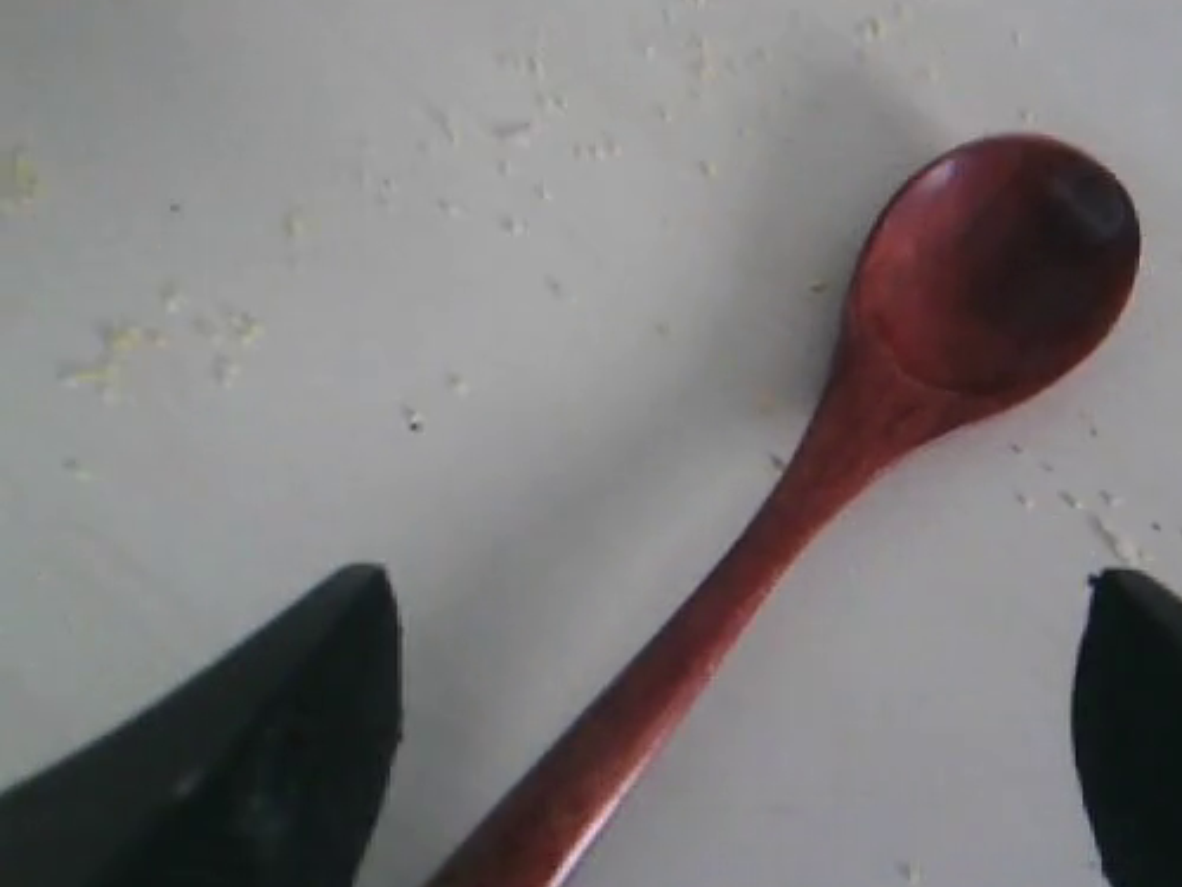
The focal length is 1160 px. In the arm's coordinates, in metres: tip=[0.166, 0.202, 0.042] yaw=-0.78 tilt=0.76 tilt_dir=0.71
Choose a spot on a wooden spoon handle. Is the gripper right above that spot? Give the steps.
Wooden spoon handle: pixel (672, 675)
Going straight down, the gripper lands at: (709, 700)
Offset right in the picture ≈ -0.006 m
Offset up in the picture ≈ 0.003 m
Picture right, in the arm's axes = (cos(yaw), sin(yaw)) = (cos(-0.78), sin(-0.78)) = (0.711, -0.703)
Picture up, in the arm's axes = (-sin(yaw), cos(yaw)) = (0.703, 0.711)
Move = offset right * picture right + offset up * picture up = -0.006 * (0.711, -0.703) + 0.003 * (0.703, 0.711) = (-0.002, 0.006) m
Target = tip + move = (0.166, 0.202) + (-0.002, 0.006) = (0.164, 0.208) m
Length of the move = sqrt((-0.002)^2 + 0.006^2) = 0.006 m
Lined up (within 0.02 m)? 0.006 < 0.02, so yes
